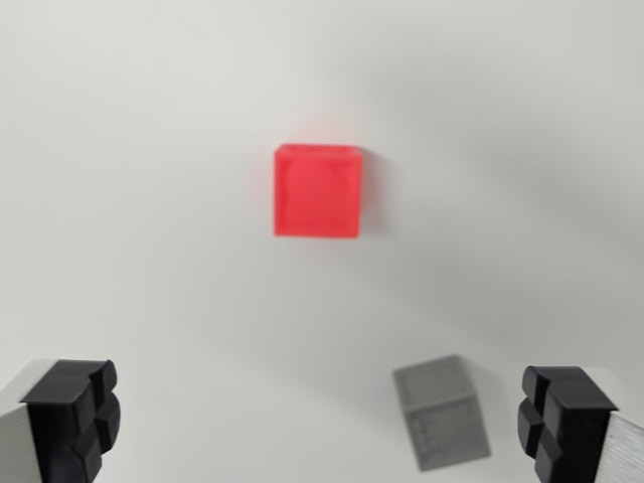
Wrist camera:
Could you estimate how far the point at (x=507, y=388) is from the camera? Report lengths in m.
0.415

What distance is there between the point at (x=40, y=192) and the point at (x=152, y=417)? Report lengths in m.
0.196

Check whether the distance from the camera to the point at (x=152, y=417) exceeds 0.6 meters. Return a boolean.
false

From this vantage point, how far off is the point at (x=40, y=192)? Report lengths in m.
0.367

